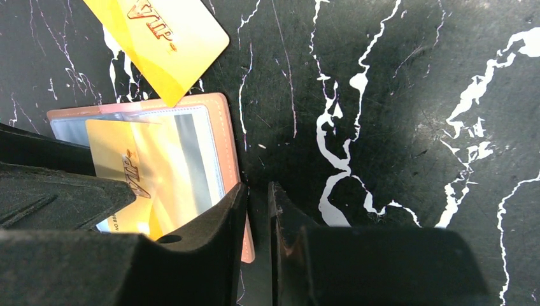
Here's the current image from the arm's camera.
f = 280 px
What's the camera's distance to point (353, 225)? About 14.2 centimeters.
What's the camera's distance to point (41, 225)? About 13.1 centimeters.
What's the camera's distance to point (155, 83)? About 15.4 centimeters.
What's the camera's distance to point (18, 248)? About 3.2 centimeters.
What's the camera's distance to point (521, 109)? About 9.6 centimeters.
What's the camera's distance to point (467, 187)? About 11.3 centimeters.
